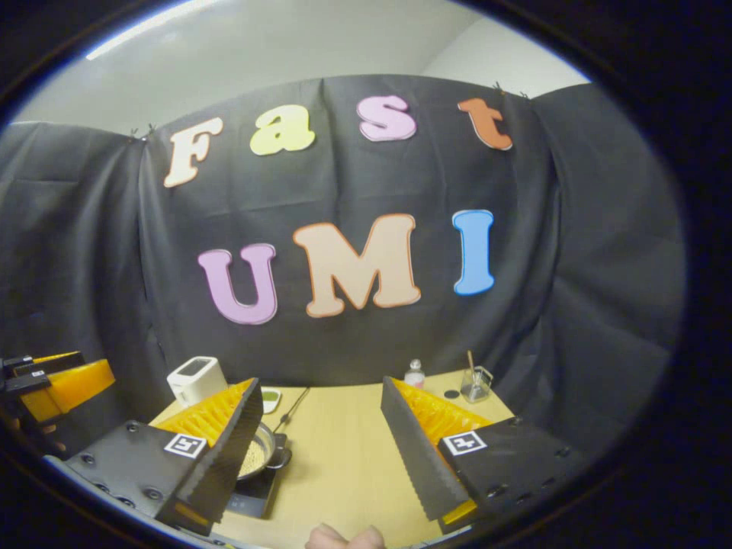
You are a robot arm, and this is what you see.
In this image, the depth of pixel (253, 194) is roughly 680mm.
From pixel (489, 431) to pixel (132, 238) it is 1131mm.
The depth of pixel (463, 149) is 696mm.
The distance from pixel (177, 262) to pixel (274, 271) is 389mm.
